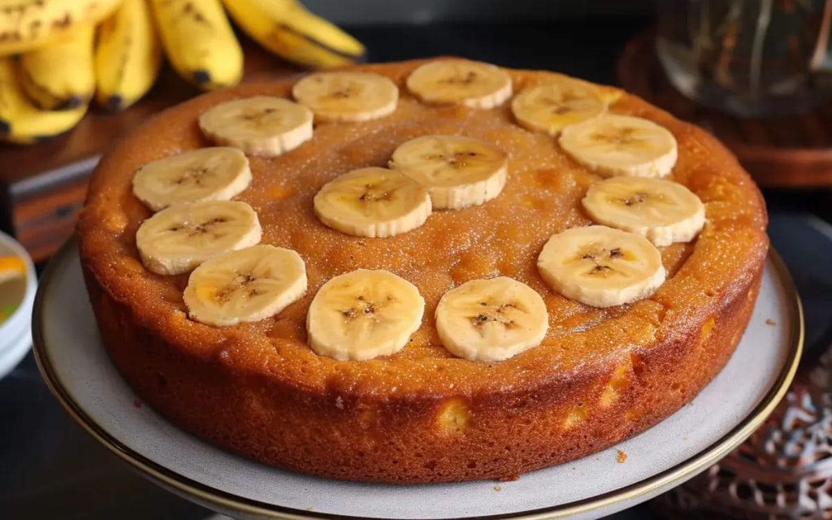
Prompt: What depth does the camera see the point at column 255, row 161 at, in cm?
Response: 48.6

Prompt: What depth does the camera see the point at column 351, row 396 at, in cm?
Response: 39.1

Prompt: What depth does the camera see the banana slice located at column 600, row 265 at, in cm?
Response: 42.9

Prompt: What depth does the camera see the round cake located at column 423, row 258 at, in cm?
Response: 43.9

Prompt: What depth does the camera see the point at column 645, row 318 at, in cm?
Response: 41.4

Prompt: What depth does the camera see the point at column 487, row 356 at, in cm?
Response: 40.0

